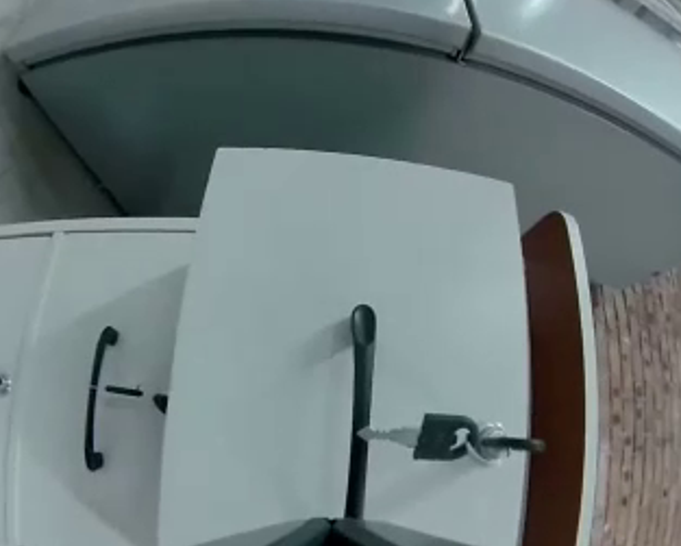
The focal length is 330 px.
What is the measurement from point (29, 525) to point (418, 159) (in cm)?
72.7

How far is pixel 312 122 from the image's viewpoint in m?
0.541

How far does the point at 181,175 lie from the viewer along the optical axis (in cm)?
67.5

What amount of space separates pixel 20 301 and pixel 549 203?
84.0 cm

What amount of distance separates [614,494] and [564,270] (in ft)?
3.282

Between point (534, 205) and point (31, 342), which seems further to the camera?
point (534, 205)

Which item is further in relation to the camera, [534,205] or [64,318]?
[534,205]

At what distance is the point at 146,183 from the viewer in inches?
27.68

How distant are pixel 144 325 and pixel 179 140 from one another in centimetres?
46.9

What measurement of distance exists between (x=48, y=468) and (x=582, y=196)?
880mm

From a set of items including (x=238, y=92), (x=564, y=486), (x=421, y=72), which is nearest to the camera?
(x=564, y=486)

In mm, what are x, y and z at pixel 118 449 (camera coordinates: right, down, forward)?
(-178, 132, 201)

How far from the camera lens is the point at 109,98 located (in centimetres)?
48.2

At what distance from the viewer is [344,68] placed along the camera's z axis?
0.446 meters

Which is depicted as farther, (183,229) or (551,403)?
(183,229)

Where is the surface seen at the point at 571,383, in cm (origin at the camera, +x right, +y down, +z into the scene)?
(17.1, 7.2, 20.6)

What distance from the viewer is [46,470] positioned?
0.610ft

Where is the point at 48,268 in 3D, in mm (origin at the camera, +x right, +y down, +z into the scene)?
(-285, -20, 262)

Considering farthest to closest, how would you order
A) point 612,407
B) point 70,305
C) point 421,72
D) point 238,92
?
point 612,407 → point 238,92 → point 421,72 → point 70,305

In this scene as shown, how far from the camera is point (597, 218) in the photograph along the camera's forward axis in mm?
626

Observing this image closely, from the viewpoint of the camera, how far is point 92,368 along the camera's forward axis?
0.212 metres

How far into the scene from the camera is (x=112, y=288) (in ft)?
0.846

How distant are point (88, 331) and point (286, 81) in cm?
42.6
